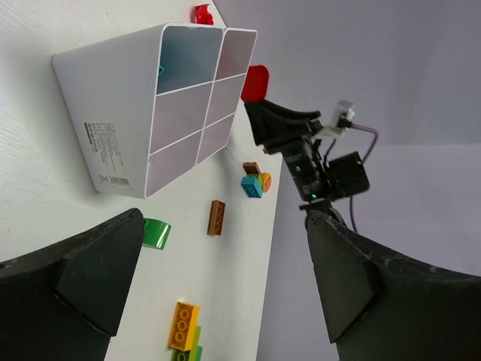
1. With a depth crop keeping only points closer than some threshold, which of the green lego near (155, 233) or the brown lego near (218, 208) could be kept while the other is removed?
the green lego
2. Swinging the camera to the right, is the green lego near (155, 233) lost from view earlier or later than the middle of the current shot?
earlier
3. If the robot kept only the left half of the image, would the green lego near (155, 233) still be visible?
yes
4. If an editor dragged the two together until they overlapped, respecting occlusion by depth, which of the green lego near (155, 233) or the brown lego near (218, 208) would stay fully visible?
the green lego
